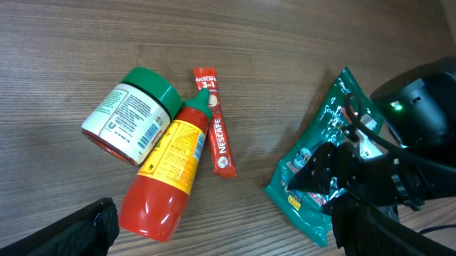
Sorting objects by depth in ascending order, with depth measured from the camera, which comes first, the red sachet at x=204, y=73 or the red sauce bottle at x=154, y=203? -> the red sauce bottle
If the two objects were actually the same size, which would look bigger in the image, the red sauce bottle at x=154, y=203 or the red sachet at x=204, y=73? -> the red sauce bottle
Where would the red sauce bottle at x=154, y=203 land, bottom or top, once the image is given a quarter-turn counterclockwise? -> bottom
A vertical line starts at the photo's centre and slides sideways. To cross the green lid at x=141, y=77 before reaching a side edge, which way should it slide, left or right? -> left
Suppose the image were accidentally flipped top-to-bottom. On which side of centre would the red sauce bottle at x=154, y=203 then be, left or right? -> left
